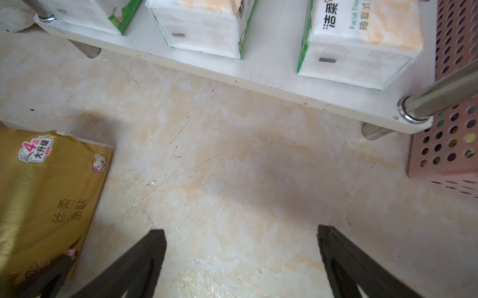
Q: How far are the tips of the gripper jaws from the pink crate at (434, 152)? Round it. Write numbers in words.
A: twenty-five centimetres
